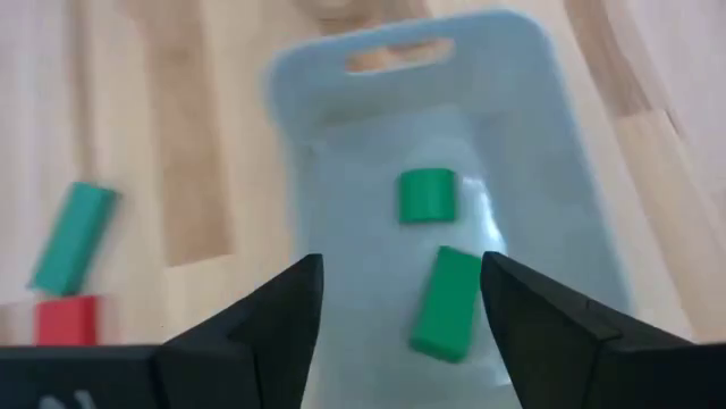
Input: The small green block at pixel column 427, row 185 doesn't move. Which direction in the frame, up or down, does the red block at pixel column 66, row 314 have to travel to reach it?
Output: up
Input: So the gripper opens to 1 centimeter. Is the small green block at pixel column 427, row 185 narrow enough for it?
Output: no
Input: For the red block at pixel column 66, row 314, the stationary target, which direction must the small green block at pixel column 427, row 185 be moved horizontally in the image?
Output: left
